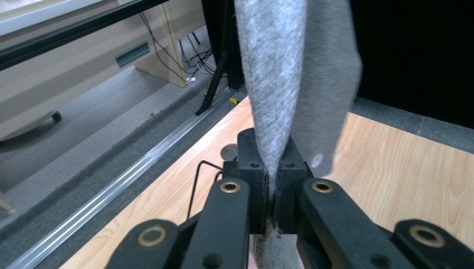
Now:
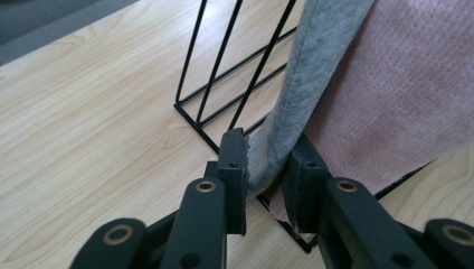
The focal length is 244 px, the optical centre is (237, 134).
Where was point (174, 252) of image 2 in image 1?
on the gripper
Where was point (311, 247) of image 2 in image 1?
out of view
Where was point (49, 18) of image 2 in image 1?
[56, 154]
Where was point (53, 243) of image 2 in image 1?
out of view
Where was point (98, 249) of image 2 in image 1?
on the gripper
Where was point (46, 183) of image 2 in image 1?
out of view
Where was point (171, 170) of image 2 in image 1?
out of view
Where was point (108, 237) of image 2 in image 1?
on the gripper
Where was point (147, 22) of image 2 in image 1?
[150, 209]
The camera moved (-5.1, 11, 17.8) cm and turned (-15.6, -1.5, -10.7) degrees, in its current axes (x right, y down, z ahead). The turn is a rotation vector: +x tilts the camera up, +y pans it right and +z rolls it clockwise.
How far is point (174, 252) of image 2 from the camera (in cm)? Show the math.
In image 1: it moves with the camera, so can't triangulate
Depth by eye ≈ 4.9 cm
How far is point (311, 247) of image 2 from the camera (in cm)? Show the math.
In image 1: out of view, so can't triangulate
Depth by eye ≈ 16.5 cm
